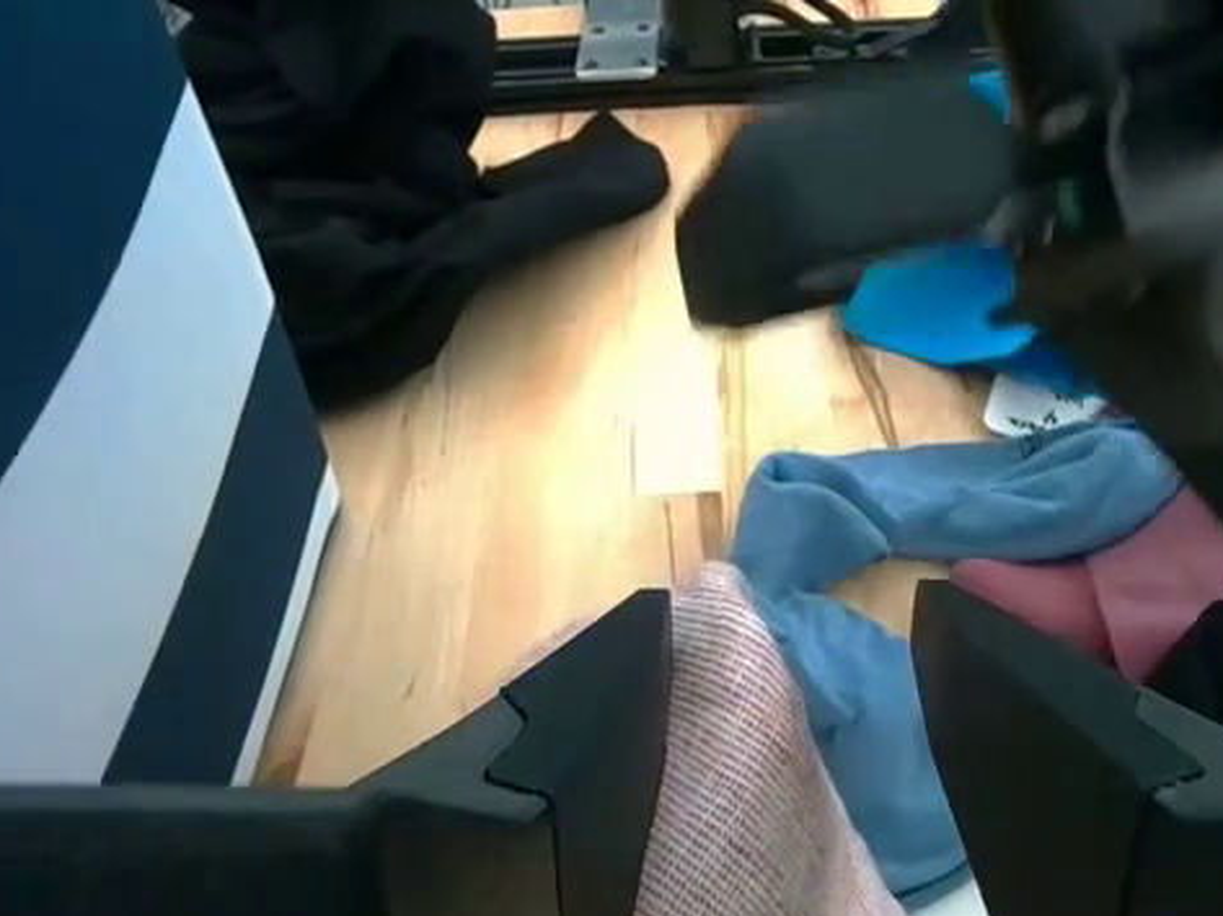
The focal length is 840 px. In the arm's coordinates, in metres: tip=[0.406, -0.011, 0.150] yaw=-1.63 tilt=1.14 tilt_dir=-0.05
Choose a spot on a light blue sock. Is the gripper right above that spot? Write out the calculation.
Light blue sock: pixel (929, 505)
Spot straight below the gripper: below the picture
Gap right in the picture ≈ 0.055 m
Gap up in the picture ≈ 0.133 m
Picture right, in the arm's axes = (cos(yaw), sin(yaw)) = (cos(-1.63), sin(-1.63)) = (-0.059, -0.998)
Picture up, in the arm's axes = (-sin(yaw), cos(yaw)) = (0.998, -0.059)
Move = gap right · picture right + gap up · picture up = 0.055 · (-0.059, -0.998) + 0.133 · (0.998, -0.059) = (0.129, -0.063) m
Target = tip + move = (0.406, -0.011) + (0.129, -0.063) = (0.535, -0.074) m
Distance to move = √(0.129² + (-0.063)²) = 0.144 m
Lined up (within 0.02 m)? 0.144 ≥ 0.02, so no
